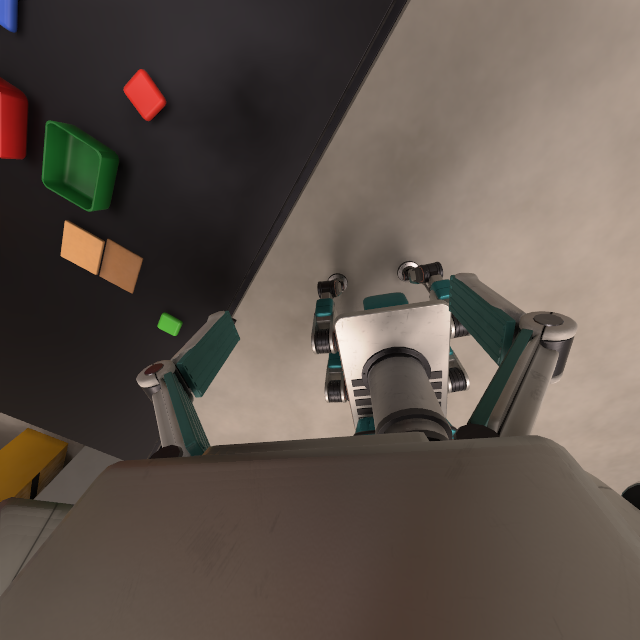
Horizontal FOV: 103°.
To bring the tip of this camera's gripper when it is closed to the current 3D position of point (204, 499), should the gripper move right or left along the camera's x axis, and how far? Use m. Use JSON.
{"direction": "left", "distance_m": 0.031}

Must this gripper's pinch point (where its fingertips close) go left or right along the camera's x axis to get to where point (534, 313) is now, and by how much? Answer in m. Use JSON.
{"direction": "right", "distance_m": 0.077}

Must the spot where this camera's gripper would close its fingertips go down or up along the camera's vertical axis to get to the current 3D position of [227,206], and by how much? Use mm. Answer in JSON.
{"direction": "up", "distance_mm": 165}

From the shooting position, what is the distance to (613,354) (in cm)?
130.2

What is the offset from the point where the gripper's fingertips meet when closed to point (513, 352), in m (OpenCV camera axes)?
(0.057, 0.018, -0.083)

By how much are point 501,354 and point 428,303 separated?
0.573m

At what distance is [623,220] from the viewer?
1007mm

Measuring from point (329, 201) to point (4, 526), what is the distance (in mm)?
1104

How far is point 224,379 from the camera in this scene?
1.578 m

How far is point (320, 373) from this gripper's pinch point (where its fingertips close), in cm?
136.7

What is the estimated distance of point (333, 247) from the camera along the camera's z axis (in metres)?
1.138

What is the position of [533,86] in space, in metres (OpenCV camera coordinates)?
(0.699, -0.764, 0.837)

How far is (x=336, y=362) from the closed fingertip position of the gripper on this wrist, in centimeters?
80.5

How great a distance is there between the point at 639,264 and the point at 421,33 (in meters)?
1.259

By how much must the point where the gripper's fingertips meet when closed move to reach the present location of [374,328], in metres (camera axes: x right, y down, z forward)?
(0.136, 0.030, 0.514)

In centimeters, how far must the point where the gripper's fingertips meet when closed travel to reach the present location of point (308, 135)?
29.0

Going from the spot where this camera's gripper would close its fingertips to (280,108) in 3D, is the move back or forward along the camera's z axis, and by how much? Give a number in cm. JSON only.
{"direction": "forward", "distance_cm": 15.4}

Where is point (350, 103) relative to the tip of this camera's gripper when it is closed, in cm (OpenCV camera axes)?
(3.0, -27.9, 16.6)

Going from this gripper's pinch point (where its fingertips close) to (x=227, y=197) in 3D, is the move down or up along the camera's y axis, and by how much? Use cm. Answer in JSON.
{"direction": "up", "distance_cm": 17.6}

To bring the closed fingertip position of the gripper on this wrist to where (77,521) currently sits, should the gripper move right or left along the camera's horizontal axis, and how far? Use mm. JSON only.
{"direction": "left", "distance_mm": 56}
